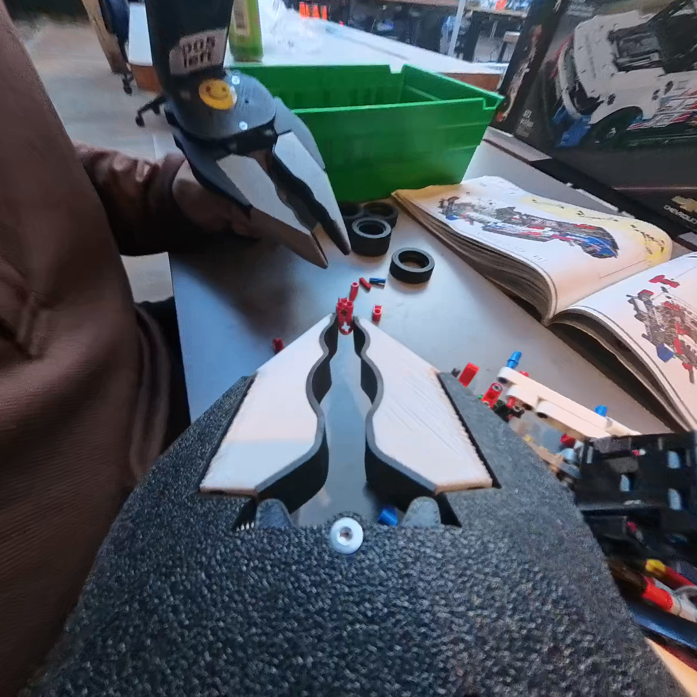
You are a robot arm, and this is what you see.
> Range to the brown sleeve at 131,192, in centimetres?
The depth is 25.2 cm.
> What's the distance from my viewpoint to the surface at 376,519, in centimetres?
Approximately 15.9 cm.
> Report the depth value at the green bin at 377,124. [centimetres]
31.0 cm.
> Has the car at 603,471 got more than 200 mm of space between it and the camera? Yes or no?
No
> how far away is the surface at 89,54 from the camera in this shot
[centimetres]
Around 368.3 cm.
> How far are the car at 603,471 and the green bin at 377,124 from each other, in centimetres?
About 35.3 cm apart.
